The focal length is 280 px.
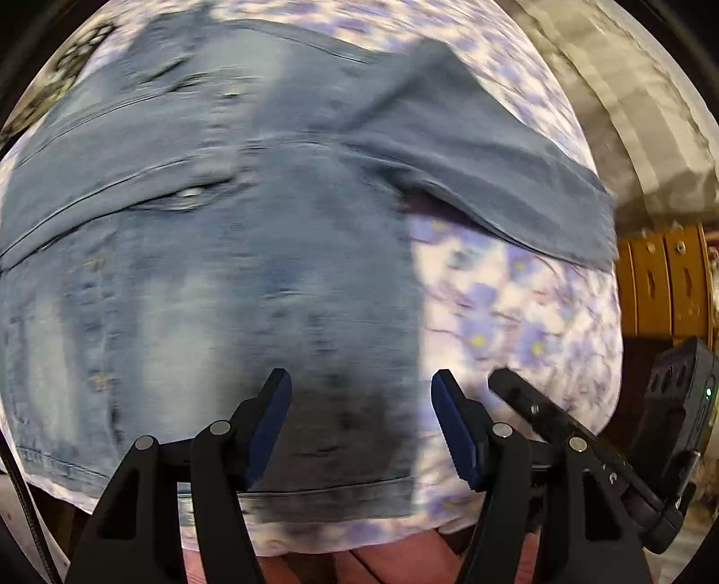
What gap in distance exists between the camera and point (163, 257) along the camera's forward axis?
0.588 feet

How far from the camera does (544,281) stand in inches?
10.34

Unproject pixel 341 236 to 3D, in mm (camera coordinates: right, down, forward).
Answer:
(-13, -54, 214)

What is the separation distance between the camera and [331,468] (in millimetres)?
196

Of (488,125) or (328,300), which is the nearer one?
(328,300)

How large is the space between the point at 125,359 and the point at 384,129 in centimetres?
31.1

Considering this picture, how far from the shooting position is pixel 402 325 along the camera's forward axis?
0.22 meters

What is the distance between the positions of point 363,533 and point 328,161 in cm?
35.5

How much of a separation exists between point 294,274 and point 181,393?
0.13 metres

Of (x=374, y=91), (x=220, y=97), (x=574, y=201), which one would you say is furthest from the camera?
(x=574, y=201)

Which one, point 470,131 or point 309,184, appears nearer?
point 309,184

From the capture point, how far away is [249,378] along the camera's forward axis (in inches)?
7.46

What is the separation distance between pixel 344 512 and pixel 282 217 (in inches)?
10.07

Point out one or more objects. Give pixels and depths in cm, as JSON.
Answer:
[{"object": "blue denim jacket", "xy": [216, 252], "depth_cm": 19.0}, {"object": "purple flowered sheet", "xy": [503, 315], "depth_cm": 24.7}]

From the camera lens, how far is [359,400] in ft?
0.68

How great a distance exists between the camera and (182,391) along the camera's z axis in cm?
17.6

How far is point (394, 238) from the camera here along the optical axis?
0.735 feet

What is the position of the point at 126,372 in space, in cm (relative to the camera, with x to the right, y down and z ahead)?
(-19.2, 5.6, 16.4)
